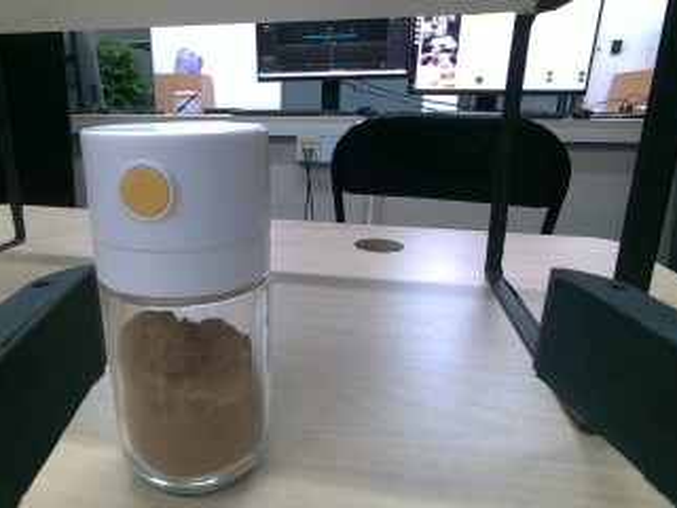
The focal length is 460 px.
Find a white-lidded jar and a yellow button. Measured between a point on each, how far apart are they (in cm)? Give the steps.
White-lidded jar: at (178, 200), depth ~ 12.8 cm
Yellow button: at (144, 187), depth ~ 12.6 cm
Offset across the image ~ 1.0 cm
Depth offset = 12.8 - 12.6 = 0.2 cm
Straight-line distance = sqrt(offset across the image**2 + depth offset**2) = sqrt(1.0**2 + 0.2**2) = 1.0 cm
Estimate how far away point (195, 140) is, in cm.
12.5
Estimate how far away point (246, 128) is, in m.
0.139
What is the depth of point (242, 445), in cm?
16.7
